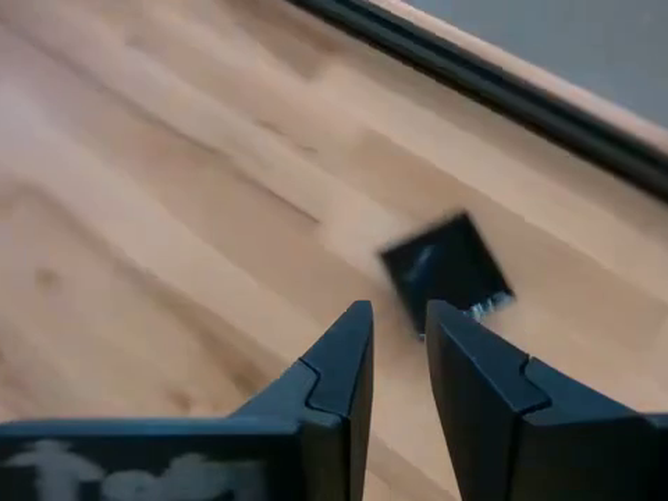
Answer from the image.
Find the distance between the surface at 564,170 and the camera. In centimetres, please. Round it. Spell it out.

Twenty-eight centimetres

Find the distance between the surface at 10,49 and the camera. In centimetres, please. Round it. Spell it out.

Forty-two centimetres

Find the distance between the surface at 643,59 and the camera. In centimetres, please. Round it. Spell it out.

One hundred five centimetres

